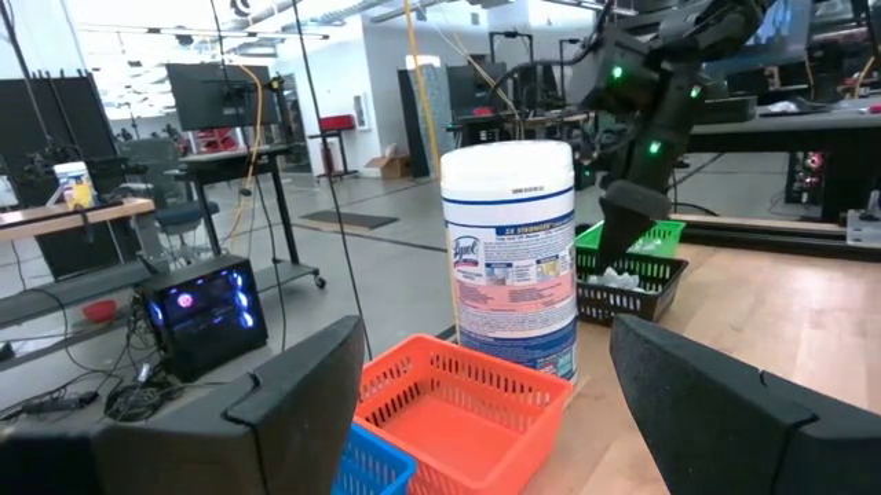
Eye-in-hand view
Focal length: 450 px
What 3D move, in the hand's own frame, puts the fingertips on the blue bin at (377, 469)?
5.1 cm left, 16.3 cm down and 11.3 cm forward to get there.
Looking at the fingertips, which is closer: the black bin at (603, 301) or the orange bin at (460, 406)?
The closer one is the orange bin.
